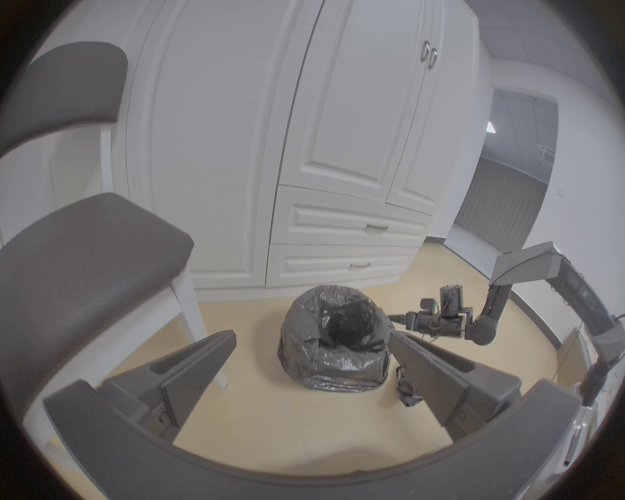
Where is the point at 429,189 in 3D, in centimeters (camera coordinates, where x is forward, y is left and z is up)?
(63.2, -52.0, 27.0)

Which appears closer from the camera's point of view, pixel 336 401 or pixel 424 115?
pixel 336 401

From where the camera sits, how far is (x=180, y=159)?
301 mm

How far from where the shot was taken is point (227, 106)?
0.28m

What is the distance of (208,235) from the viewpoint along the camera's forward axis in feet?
1.41

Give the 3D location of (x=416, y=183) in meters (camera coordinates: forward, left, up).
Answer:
(0.587, -0.422, 0.272)

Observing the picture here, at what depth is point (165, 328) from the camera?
416 mm

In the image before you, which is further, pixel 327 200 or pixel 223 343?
pixel 327 200

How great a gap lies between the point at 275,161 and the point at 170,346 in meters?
0.62

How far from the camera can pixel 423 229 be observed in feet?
2.52

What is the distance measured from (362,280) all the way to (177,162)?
2.728ft

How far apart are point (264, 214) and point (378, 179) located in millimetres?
387

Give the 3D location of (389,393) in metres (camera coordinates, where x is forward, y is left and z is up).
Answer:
(0.407, -0.246, -0.456)

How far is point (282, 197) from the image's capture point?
17.61 inches

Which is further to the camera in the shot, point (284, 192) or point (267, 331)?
point (267, 331)

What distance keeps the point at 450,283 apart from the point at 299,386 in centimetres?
139.4

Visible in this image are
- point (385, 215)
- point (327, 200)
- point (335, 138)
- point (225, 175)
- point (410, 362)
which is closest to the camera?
point (410, 362)

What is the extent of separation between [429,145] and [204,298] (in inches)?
40.49

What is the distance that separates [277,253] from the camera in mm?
544

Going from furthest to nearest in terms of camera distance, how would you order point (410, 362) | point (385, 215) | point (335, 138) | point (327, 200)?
point (385, 215) → point (327, 200) → point (335, 138) → point (410, 362)

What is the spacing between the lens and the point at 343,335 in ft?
1.59

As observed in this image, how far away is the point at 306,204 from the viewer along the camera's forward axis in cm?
48.3

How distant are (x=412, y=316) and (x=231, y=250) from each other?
1.756 ft
